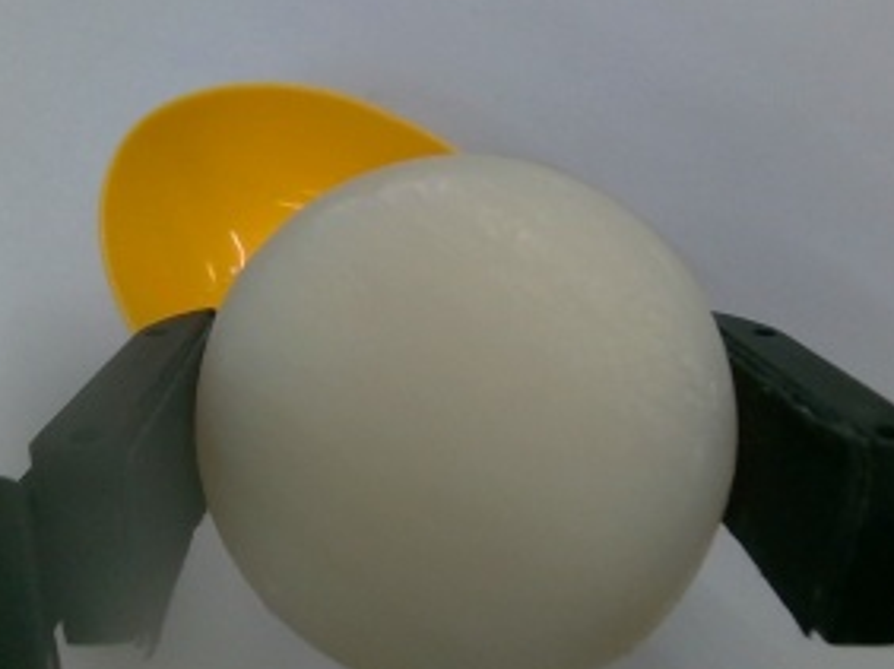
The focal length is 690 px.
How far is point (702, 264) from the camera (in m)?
0.187
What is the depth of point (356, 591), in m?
0.077
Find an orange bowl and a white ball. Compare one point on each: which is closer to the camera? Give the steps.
Orange bowl: at (245, 201), depth ≈ 17.2 cm
White ball: at (467, 420), depth ≈ 7.5 cm
Comparison: 7.5 < 17.2
Answer: white ball
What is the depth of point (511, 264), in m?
0.076
